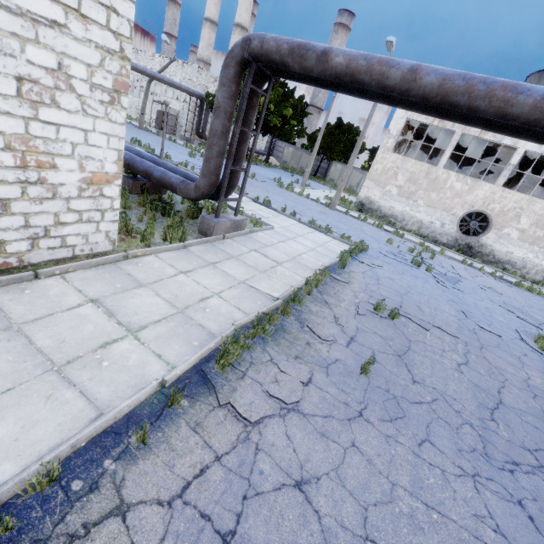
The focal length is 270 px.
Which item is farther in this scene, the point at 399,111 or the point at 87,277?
the point at 399,111

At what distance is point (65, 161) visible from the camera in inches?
181

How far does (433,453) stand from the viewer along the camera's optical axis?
4.00 m

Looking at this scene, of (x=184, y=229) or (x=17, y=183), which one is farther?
(x=184, y=229)

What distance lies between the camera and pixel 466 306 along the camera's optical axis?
10578 mm

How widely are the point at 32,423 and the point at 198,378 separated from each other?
5.82 feet

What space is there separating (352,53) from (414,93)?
1.54m

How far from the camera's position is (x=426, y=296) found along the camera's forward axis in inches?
400

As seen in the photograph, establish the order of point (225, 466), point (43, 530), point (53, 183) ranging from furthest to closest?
point (53, 183), point (225, 466), point (43, 530)

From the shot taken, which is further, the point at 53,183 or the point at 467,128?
the point at 467,128

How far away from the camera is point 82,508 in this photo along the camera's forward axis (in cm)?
235

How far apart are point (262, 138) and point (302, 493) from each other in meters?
50.6

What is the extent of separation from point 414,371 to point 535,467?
211 centimetres

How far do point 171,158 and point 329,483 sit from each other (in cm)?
1942

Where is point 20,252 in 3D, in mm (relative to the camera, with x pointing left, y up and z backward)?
(4318, 329, -4676)

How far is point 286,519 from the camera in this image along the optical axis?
2734mm

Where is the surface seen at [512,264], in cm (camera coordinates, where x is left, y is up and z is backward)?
(-1800, 54, -2039)

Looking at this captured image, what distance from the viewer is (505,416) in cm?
529

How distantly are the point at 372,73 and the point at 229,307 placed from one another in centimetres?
555

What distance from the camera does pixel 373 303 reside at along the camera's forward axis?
7.96 metres

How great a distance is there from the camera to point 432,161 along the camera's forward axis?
4391 cm

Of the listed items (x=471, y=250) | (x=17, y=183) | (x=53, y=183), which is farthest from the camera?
(x=471, y=250)

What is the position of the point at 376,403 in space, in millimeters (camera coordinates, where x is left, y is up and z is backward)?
(-1735, -2188, -4531)
